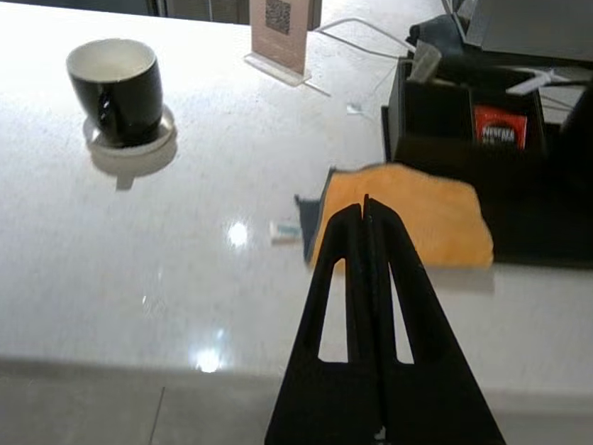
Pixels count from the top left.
deeper object, the spot at [329, 186] vs the spot at [268, 333]:
spot at [329, 186]
deeper object, the spot at [524, 356] vs the spot at [223, 52]:
spot at [223, 52]
deeper object, the spot at [535, 123] vs the spot at [331, 134]:
spot at [331, 134]
depth to the spot at [106, 25] (inches):
28
